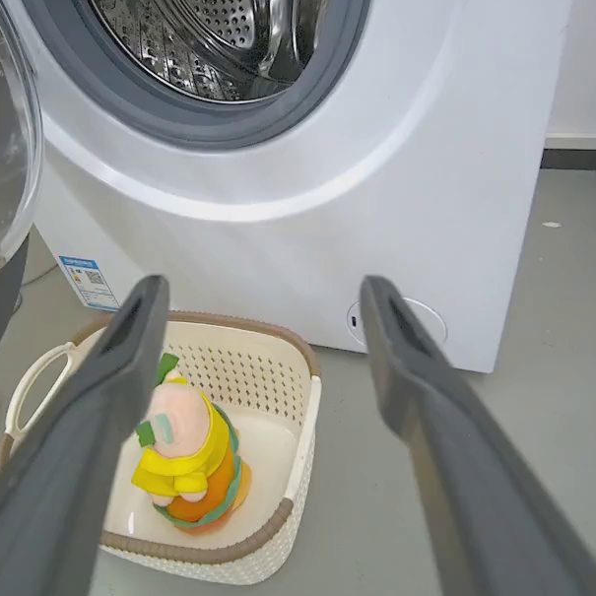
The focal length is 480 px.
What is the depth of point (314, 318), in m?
0.602
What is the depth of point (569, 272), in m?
0.699
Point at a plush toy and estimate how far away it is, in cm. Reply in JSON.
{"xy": [193, 475], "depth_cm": 45.1}
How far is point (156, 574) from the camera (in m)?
0.491
